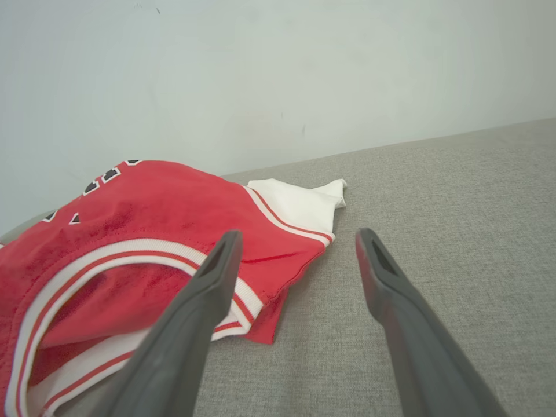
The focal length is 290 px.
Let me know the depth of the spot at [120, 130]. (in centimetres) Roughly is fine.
65
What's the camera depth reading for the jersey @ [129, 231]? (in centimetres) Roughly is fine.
19
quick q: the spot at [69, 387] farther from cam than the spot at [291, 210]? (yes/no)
No.
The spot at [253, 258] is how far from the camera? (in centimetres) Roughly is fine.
19
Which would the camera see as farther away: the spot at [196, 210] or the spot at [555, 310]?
spot at [196, 210]
